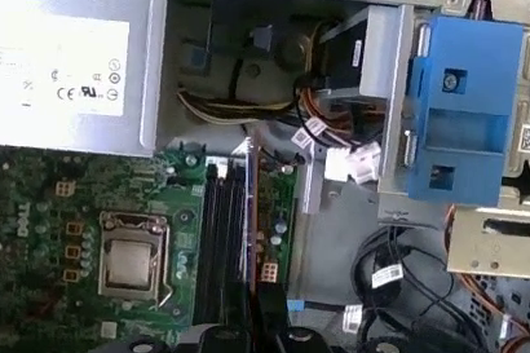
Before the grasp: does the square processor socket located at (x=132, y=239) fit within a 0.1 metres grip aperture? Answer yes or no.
Yes
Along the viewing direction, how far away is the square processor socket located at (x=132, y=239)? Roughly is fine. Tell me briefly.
The square processor socket located at (x=132, y=239) has a depth from the camera of 0.38 metres.
